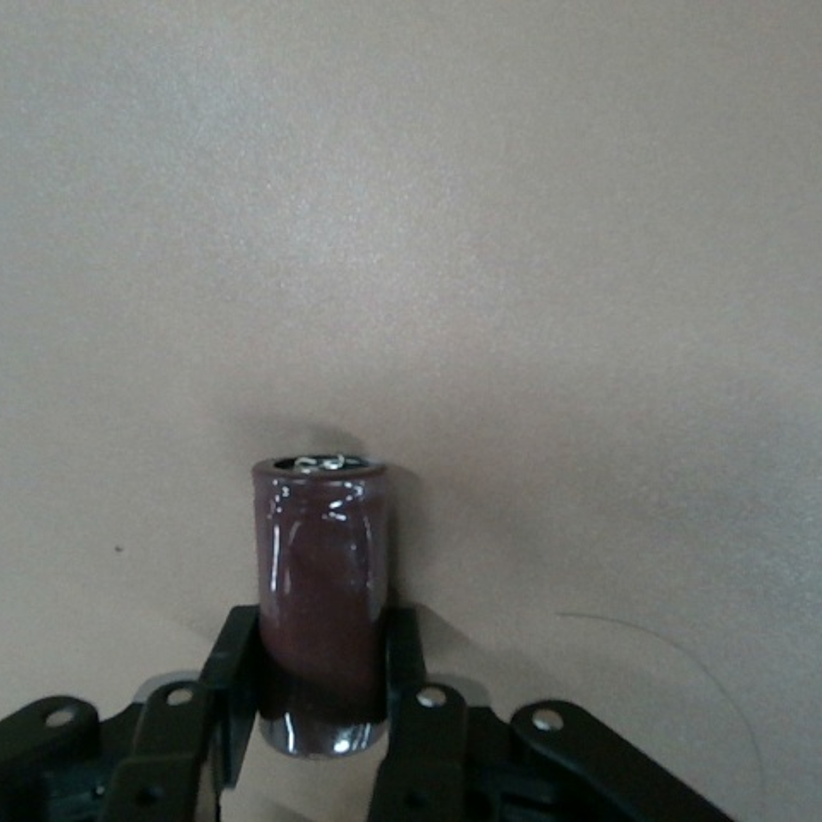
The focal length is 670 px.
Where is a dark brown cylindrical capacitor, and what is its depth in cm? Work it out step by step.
Pixel: (321, 506)
Edges: (261, 608), (384, 604)
Span in the image = sqrt((384 - 261)**2 + (608 - 604)**2) = 123 px
Physical span ~ 2.7 cm
Depth = focal length * physical span / span in the image = 670 * 2.7 / 123 = 14.7 cm
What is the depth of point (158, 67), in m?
0.158
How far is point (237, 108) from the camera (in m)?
0.156
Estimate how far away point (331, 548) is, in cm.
13.7
